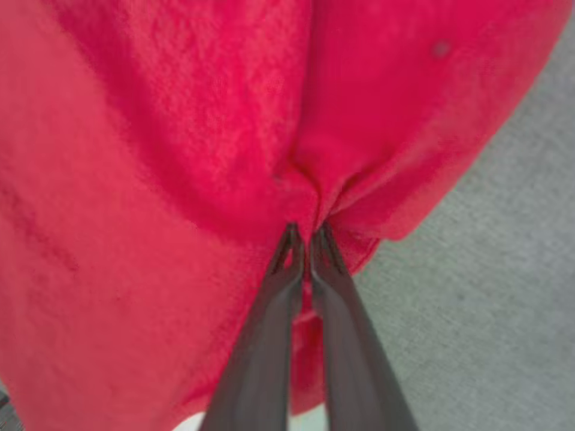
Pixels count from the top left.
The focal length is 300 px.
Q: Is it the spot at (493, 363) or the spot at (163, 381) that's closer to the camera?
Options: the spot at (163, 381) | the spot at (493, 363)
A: the spot at (493, 363)
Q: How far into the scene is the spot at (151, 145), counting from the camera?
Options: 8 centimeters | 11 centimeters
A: 11 centimeters
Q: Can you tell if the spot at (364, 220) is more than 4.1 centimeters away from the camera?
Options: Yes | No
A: Yes
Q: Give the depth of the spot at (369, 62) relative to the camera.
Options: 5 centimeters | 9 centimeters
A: 9 centimeters
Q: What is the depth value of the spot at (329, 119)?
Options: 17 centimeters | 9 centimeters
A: 9 centimeters
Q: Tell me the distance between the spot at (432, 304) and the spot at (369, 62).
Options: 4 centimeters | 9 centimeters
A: 9 centimeters
